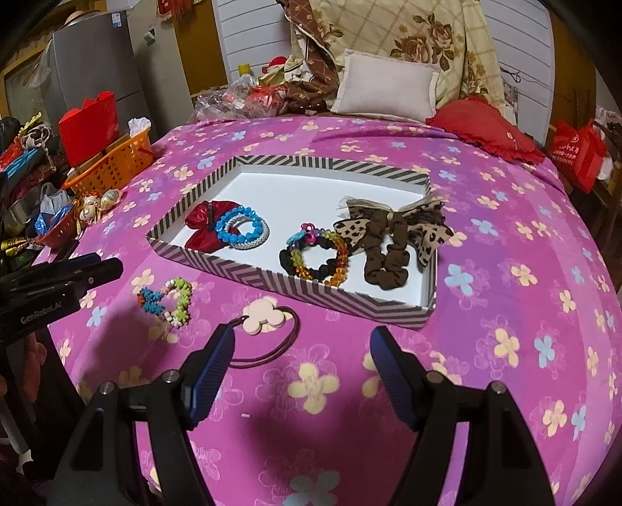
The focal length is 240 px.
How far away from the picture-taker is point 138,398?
0.205ft

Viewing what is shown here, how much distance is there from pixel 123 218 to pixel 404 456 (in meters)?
0.575

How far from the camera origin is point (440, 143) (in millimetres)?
459

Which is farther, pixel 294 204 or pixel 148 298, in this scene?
pixel 294 204

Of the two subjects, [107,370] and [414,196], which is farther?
[414,196]

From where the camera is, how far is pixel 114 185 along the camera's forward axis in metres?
0.500

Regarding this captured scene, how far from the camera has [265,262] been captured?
0.255m

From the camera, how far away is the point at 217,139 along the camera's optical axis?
0.608 meters

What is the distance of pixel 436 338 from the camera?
0.573 ft

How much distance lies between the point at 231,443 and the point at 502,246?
367 mm

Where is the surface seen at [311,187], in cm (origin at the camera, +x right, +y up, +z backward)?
(1.7, 11.8, -34.2)

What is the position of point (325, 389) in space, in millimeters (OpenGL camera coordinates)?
(19, -93, -162)

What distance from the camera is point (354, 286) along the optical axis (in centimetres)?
22.0

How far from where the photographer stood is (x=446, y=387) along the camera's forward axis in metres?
0.063

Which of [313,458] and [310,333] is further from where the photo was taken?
[310,333]

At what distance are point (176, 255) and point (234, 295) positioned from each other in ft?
0.305

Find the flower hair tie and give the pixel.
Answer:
(261,311)

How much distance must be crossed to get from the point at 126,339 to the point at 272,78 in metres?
1.154
